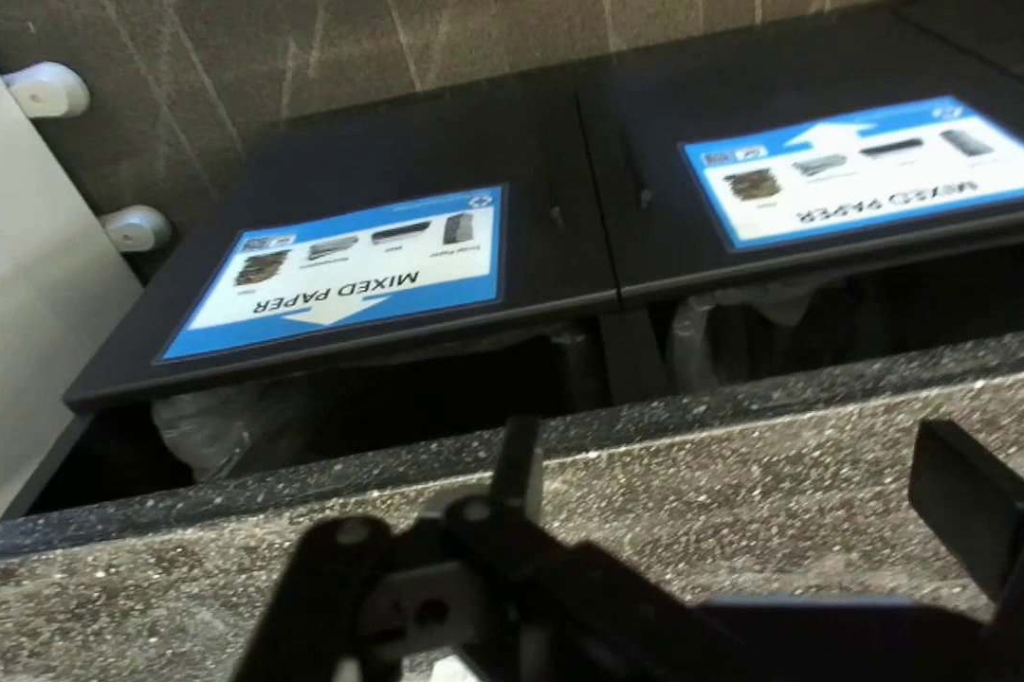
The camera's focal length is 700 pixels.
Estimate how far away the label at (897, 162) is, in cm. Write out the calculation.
Real size ≈ 28.3 cm
Endpoints: (708, 197), (1019, 140)
Size in pixels = √((1019 − 708)² + (197 − 140)²) = 316 px
Distance = focal length × real size / size in pixels = 700 × 28.3 / 316 = 62.7 cm
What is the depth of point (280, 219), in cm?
75.4
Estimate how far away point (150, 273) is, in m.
1.22
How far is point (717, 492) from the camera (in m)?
0.42
